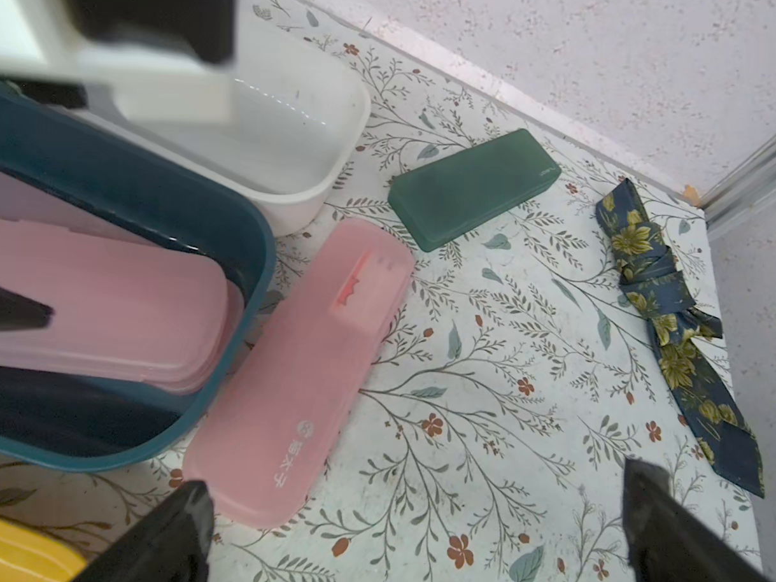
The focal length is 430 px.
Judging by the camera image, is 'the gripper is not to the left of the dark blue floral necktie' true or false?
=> false
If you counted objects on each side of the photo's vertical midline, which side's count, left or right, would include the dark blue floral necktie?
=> right
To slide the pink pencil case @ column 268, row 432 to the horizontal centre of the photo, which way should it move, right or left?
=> right
